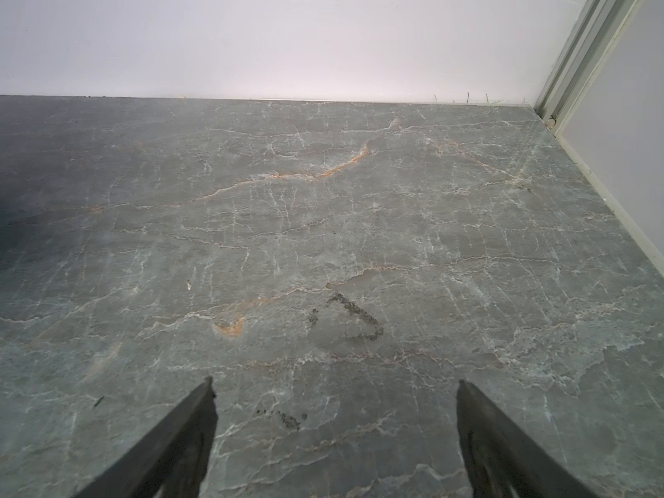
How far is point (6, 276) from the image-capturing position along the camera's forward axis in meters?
0.21

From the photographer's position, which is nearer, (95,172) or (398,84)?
(95,172)

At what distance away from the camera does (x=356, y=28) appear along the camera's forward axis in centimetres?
34.2

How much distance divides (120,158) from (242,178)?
5.79 inches

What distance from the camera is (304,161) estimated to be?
291 millimetres

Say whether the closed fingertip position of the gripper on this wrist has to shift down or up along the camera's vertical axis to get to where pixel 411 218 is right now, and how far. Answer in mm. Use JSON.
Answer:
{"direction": "up", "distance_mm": 73}

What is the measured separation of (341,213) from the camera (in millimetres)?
243

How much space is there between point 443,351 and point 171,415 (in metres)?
0.15

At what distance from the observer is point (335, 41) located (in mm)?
353

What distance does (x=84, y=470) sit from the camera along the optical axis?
5.56 inches

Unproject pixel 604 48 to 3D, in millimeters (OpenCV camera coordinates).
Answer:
(310, -214, 310)

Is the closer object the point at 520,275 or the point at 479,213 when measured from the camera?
the point at 520,275

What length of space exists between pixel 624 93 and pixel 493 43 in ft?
0.49

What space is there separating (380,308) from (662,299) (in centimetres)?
19.1

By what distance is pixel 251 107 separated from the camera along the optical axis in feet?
1.20

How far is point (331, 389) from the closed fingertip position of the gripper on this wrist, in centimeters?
7.1

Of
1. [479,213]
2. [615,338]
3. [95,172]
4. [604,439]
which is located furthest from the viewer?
[95,172]

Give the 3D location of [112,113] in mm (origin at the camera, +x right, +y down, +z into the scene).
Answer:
(-292, -169, 366)

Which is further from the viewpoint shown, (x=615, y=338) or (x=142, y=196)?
(x=142, y=196)

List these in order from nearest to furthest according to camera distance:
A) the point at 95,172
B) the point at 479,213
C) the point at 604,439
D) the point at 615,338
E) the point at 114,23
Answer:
1. the point at 604,439
2. the point at 615,338
3. the point at 479,213
4. the point at 95,172
5. the point at 114,23

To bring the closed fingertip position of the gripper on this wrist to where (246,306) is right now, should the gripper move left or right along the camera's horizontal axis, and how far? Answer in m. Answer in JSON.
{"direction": "left", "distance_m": 0.058}

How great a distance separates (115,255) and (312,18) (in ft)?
1.08

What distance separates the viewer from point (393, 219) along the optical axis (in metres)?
0.24

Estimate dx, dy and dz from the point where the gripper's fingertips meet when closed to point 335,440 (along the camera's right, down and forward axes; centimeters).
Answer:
(0.3, 4.5, 5.1)

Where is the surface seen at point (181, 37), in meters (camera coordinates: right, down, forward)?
(-0.198, -0.259, 0.358)

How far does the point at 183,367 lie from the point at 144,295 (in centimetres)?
6.4

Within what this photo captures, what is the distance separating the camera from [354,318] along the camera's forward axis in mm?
186
